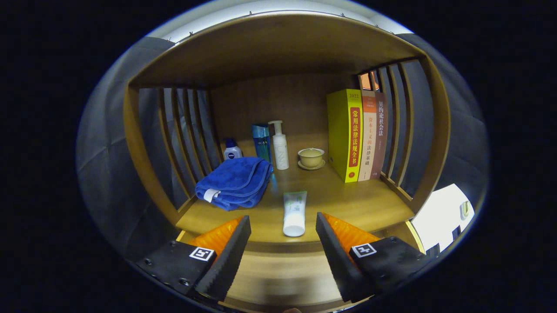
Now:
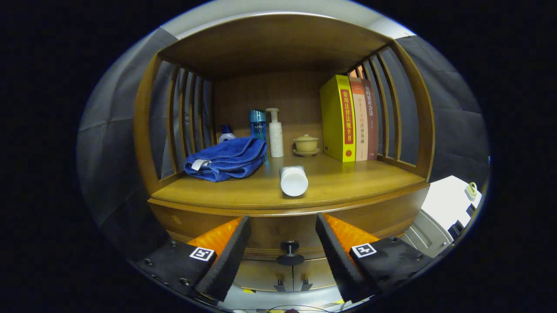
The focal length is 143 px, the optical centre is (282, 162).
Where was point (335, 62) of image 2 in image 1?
[346, 65]
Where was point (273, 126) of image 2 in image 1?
[278, 139]
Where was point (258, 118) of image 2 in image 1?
[261, 133]
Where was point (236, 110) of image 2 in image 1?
[237, 120]
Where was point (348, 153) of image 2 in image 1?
[351, 174]
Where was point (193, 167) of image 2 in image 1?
[205, 198]
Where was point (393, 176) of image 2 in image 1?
[387, 210]
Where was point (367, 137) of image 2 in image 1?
[372, 158]
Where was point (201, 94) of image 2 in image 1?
[197, 108]
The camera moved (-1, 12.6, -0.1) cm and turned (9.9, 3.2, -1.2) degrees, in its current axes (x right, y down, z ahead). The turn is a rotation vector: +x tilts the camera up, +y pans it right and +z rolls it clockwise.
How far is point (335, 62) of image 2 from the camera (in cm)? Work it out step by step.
Same point in image 1: (346, 65)
Lens distortion: too large to triangulate
Estimated depth: about 32.7 cm
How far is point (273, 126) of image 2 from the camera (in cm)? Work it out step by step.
Same point in image 1: (278, 139)
Lens distortion: too large to triangulate
Estimated depth: about 44.2 cm
